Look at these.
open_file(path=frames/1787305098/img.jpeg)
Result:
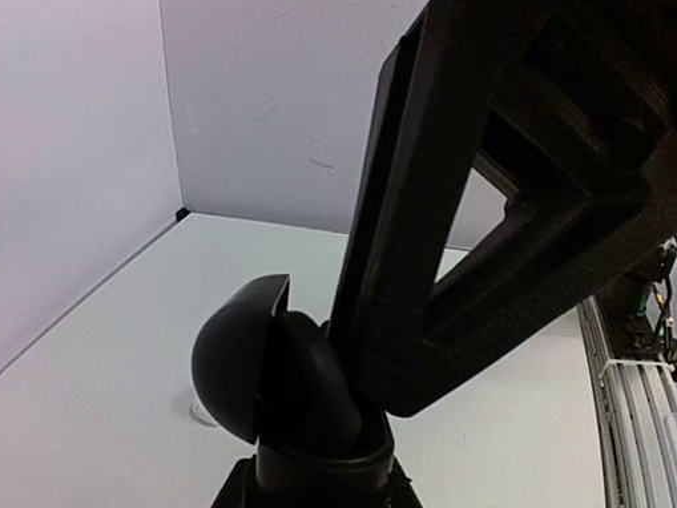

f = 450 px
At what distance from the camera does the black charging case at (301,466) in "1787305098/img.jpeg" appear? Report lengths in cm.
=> 7.1 cm
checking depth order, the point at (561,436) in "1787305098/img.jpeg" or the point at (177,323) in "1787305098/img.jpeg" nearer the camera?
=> the point at (561,436) in "1787305098/img.jpeg"
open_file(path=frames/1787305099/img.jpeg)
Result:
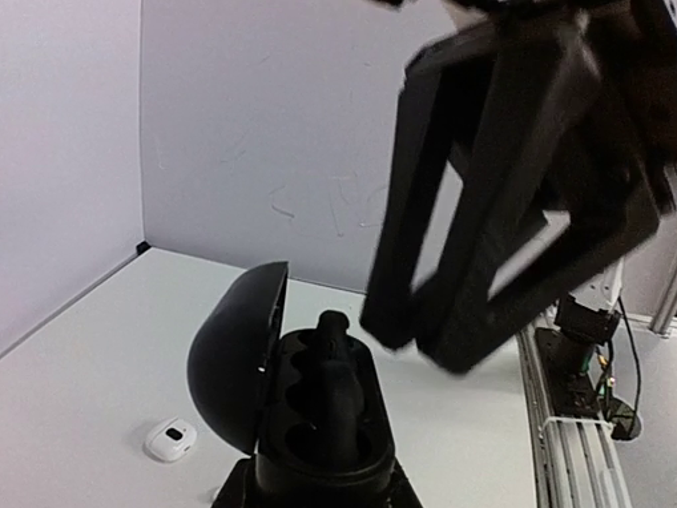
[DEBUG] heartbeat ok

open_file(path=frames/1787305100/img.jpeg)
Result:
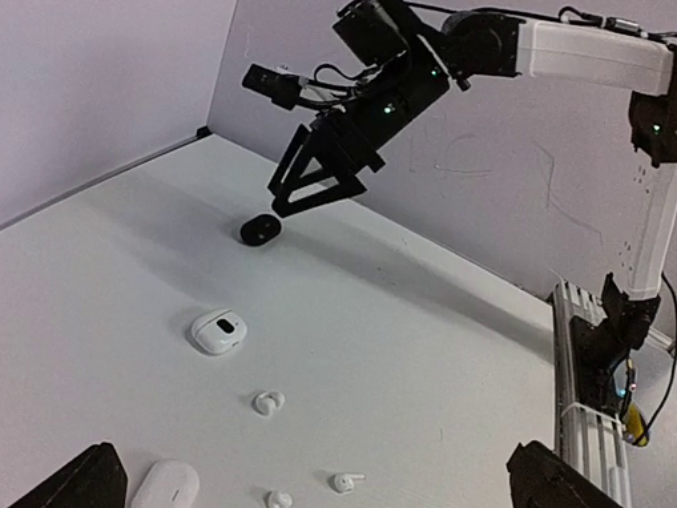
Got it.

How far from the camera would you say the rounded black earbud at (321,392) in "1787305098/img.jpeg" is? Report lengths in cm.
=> 7.5 cm
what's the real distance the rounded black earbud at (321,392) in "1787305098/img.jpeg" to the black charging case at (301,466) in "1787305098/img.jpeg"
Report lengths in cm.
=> 1.3 cm
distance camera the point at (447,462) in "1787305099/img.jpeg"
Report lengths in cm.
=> 46.5 cm
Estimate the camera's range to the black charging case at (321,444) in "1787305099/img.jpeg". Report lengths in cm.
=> 7.0 cm
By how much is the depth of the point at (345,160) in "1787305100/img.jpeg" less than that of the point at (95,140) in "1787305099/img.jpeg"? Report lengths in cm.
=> 30.5 cm
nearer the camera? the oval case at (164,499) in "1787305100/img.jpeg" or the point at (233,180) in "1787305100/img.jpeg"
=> the oval case at (164,499) in "1787305100/img.jpeg"
